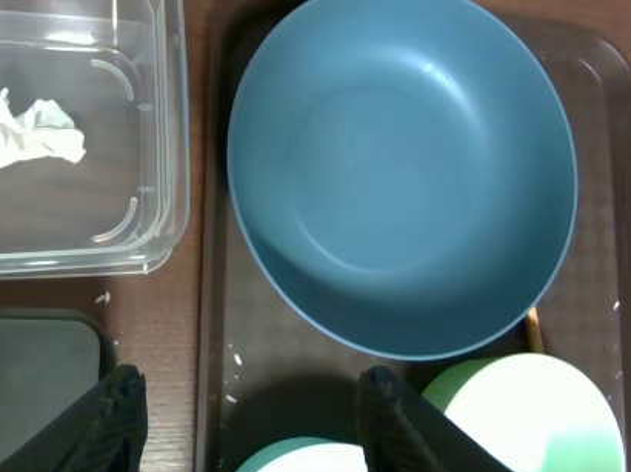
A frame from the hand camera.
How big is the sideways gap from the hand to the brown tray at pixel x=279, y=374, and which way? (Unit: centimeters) 1.7 cm right
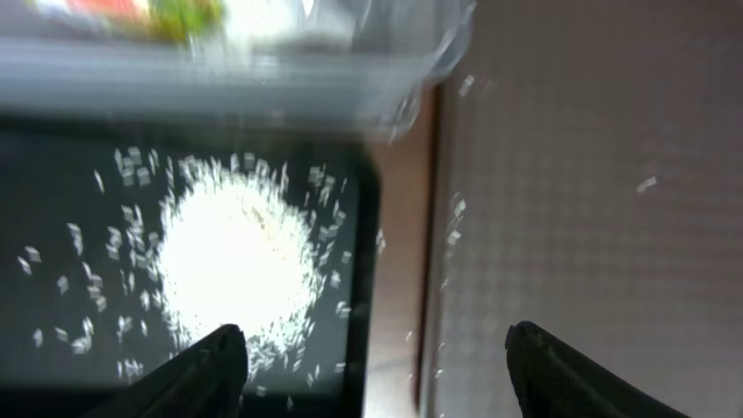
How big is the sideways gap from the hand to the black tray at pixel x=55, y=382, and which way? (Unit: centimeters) 20.3 cm left
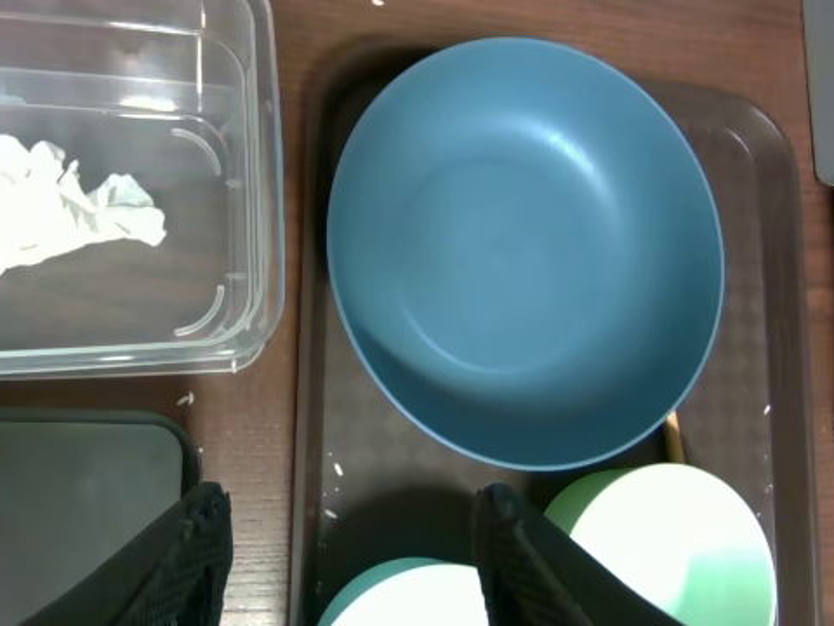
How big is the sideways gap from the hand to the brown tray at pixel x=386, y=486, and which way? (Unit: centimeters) 1.9 cm right
